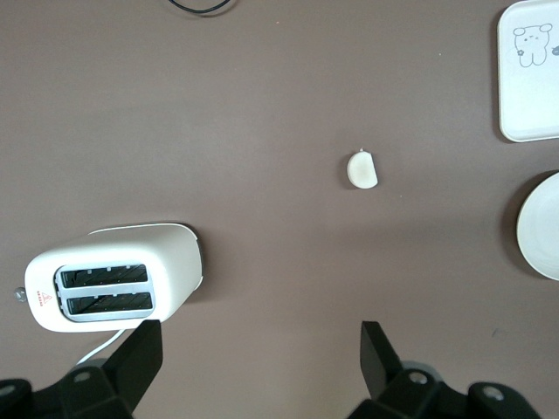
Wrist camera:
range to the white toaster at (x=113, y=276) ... 0.526 m
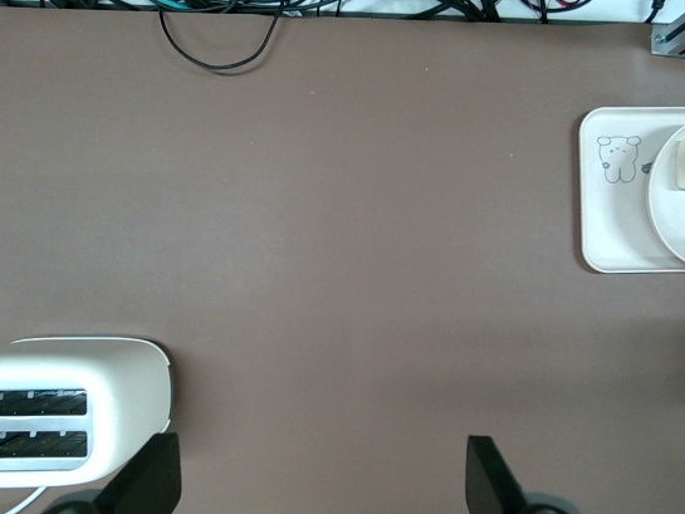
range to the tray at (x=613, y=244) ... 0.650 m
